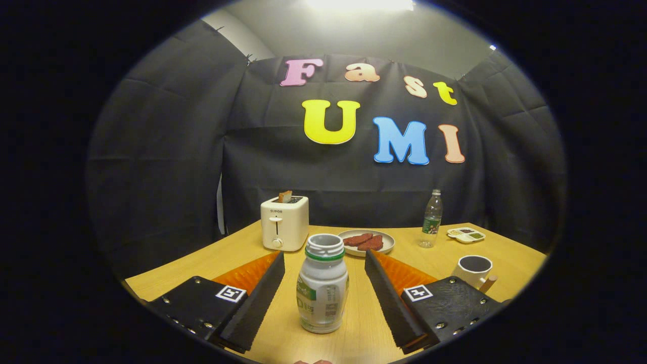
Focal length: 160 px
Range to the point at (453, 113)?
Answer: 766 mm
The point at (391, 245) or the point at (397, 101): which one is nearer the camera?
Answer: The point at (391, 245)
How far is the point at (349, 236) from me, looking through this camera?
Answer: 537 mm
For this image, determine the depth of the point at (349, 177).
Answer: 794 mm
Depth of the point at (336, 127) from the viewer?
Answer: 803 mm
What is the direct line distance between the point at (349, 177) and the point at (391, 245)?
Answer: 458 mm
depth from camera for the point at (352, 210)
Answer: 787 mm
